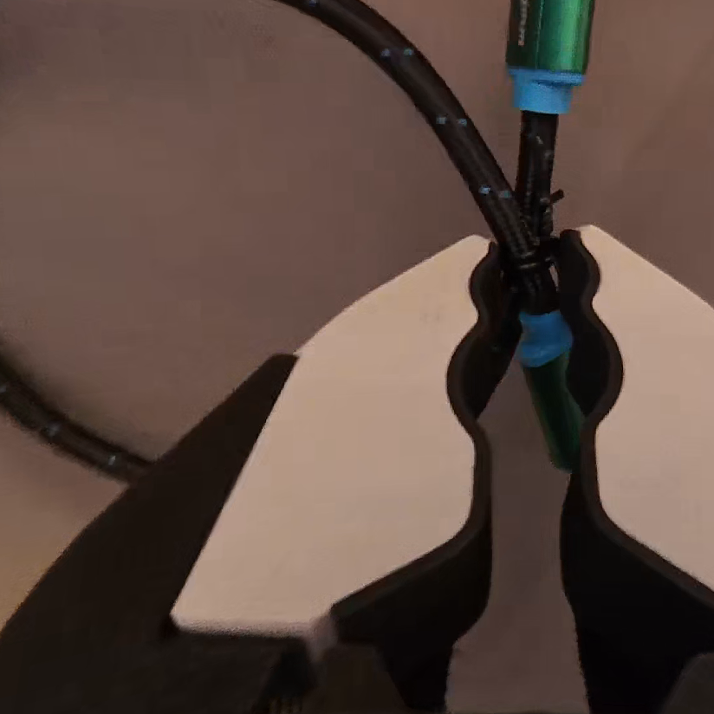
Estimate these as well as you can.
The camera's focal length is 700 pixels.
For this photo, is pixel (464,371) or the blue collar at (545,95) closer to the camera?
Answer: Pixel (464,371)
For this photo, is pixel (630,321) or pixel (703,116) closer to the camera?
Answer: Pixel (630,321)
For this photo, is pixel (105,689) or pixel (22,332) closer to the camera?
Answer: Pixel (105,689)
How far does the camera sit from pixel (644,58)?
Answer: 0.161 m
Estimate how far the blue collar at (545,95) lies from pixel (630,321) in the physical scene.
Answer: 0.046 m
